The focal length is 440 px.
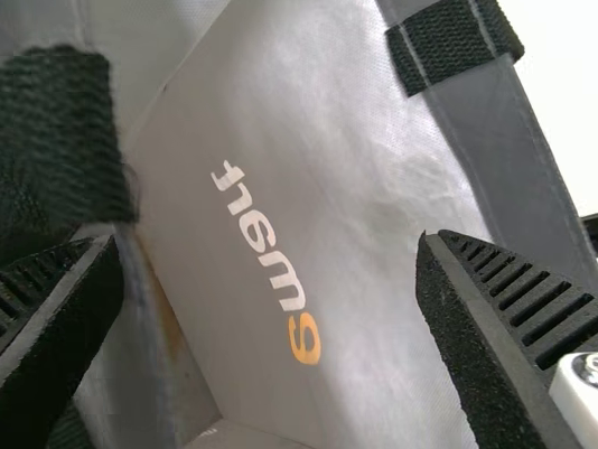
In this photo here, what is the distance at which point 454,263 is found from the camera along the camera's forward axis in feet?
0.324

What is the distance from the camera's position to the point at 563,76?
0.434 m

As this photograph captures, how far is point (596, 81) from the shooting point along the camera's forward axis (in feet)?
1.359

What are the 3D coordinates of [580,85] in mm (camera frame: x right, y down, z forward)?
(277, -136, 425)

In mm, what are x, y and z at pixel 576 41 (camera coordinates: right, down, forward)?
(269, -177, 419)

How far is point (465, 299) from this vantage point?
0.086m

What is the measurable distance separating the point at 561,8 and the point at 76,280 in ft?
1.640

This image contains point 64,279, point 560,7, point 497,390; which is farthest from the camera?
point 560,7

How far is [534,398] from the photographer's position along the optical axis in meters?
0.064

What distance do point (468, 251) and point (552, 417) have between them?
0.158 ft

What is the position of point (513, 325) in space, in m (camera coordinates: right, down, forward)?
(0.039, 0.019, 0.081)

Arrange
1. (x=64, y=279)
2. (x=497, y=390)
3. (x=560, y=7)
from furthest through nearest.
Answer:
(x=560, y=7), (x=64, y=279), (x=497, y=390)

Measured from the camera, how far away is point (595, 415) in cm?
5.6

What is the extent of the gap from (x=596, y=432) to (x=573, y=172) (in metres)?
0.470

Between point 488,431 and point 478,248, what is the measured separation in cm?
4.3

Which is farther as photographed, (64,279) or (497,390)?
(64,279)

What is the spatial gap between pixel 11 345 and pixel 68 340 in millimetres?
14

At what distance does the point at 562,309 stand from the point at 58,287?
0.098 meters

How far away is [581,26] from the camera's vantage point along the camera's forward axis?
412 mm

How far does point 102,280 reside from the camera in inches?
4.15

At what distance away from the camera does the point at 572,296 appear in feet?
0.267

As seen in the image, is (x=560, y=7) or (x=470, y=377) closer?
(x=470, y=377)
